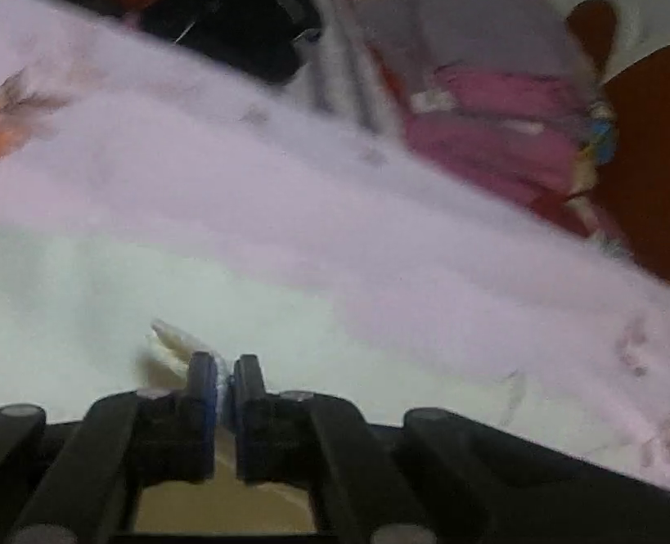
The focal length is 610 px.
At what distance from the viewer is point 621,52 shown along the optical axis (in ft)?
5.227

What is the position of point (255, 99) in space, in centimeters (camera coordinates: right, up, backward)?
(-5.7, 12.8, -43.9)

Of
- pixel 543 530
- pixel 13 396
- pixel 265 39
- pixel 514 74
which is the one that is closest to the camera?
pixel 543 530

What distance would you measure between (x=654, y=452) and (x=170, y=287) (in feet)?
1.364

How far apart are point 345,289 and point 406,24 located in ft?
4.452

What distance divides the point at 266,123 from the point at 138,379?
24.0 cm

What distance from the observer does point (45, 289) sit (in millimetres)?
234

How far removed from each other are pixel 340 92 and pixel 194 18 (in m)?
0.339

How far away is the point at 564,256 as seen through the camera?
550mm

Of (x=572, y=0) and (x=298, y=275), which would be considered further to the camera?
(x=572, y=0)

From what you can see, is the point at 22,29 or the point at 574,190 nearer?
the point at 22,29

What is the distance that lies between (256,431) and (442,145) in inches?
49.20

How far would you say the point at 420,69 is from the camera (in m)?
1.391

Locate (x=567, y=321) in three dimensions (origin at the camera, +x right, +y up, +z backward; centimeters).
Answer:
(19.3, -4.2, -47.7)

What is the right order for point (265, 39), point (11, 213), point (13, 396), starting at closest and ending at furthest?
1. point (13, 396)
2. point (11, 213)
3. point (265, 39)

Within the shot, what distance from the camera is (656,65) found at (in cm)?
146.6

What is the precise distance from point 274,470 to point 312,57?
4.029 ft

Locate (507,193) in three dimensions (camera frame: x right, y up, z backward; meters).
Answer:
(0.388, 0.167, -1.312)

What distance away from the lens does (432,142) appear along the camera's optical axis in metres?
1.279

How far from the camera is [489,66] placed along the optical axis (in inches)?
52.79

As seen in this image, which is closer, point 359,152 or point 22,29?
point 22,29

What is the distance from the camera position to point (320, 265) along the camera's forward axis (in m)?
0.346

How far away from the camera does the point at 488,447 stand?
9.1 centimetres
